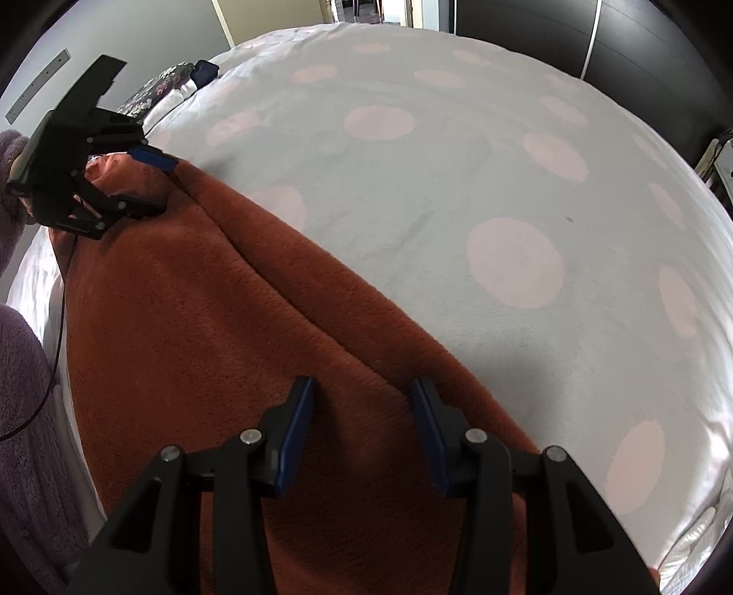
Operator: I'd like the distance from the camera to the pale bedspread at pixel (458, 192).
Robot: Roughly 0.181 m from the viewpoint.
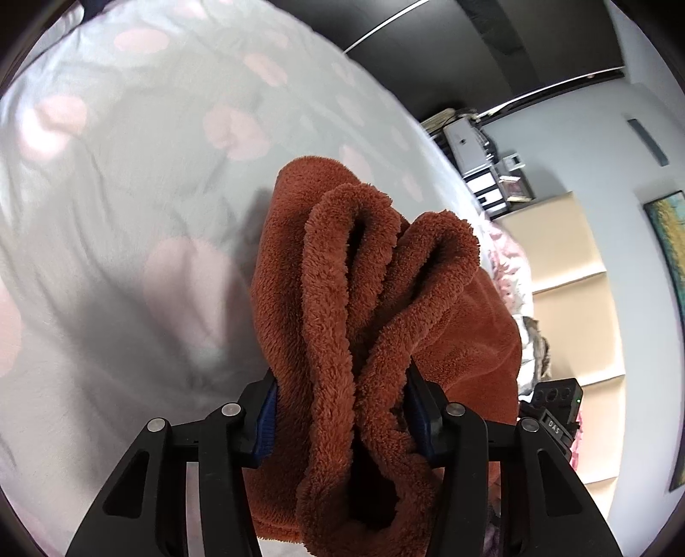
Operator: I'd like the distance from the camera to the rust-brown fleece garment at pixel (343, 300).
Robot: Roughly 0.099 m from the viewpoint.
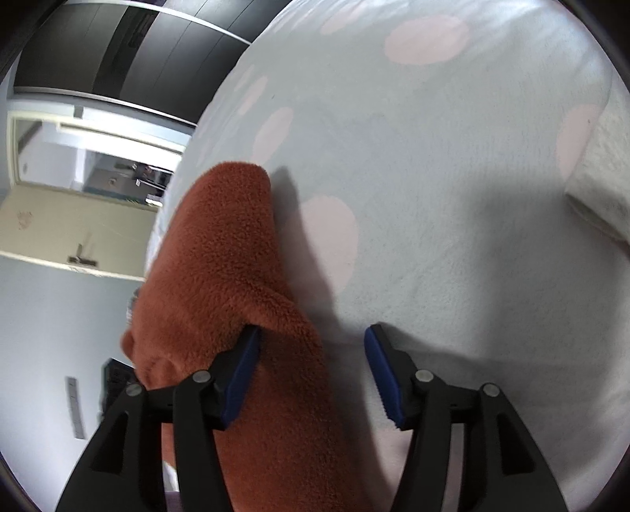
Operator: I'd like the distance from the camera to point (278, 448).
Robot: Roughly 0.086 m from the viewpoint.
